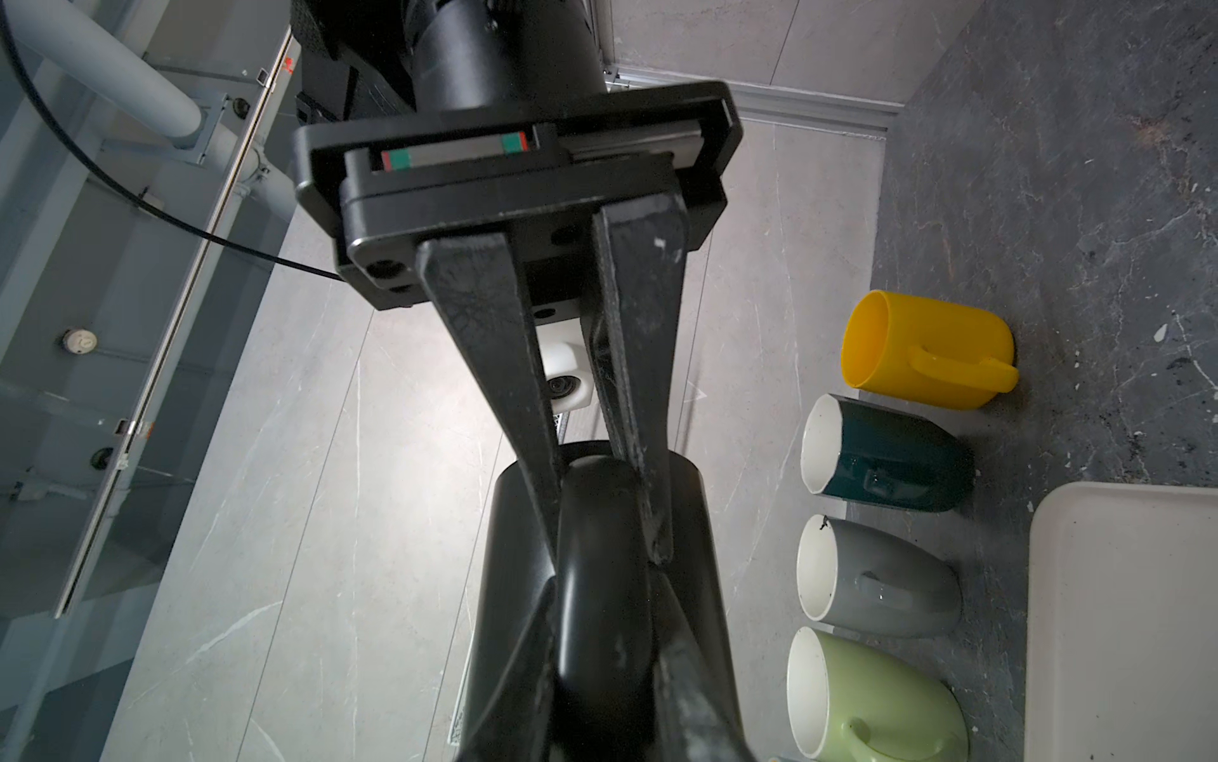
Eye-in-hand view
Prompt: Is the handle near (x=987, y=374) farther from the left or right edge of the photo?
Response: Left

Prompt: The handle lands on which side, right or left, if the image is flipped top-to-bottom?
Response: Right

